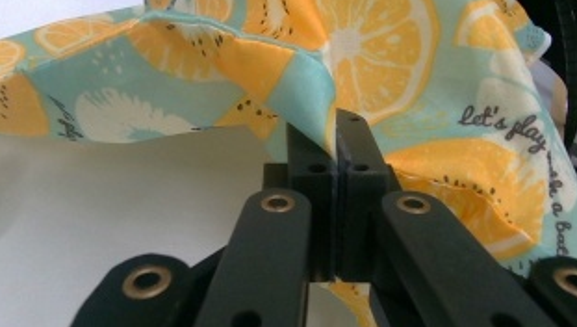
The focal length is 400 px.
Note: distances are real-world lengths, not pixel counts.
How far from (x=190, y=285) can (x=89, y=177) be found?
17.0cm

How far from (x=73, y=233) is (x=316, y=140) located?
14.8cm

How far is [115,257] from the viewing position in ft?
0.633

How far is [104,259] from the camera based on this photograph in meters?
0.191

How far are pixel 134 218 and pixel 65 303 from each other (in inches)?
1.86

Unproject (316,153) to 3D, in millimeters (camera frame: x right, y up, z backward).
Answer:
(7, 2, -94)

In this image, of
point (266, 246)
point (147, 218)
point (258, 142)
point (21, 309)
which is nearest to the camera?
point (266, 246)

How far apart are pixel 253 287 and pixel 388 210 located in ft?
0.100

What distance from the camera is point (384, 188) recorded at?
86 mm

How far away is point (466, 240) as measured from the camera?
66 millimetres

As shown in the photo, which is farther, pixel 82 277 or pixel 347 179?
pixel 82 277

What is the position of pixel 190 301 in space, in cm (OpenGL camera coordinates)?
(-1.5, -2.1, -6.1)

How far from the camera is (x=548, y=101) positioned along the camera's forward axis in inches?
15.86

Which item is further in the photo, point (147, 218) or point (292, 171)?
point (147, 218)

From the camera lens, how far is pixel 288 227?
2.81 inches

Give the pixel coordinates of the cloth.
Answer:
(366,21)

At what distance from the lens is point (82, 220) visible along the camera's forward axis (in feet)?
0.644

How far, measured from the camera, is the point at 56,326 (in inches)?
6.76
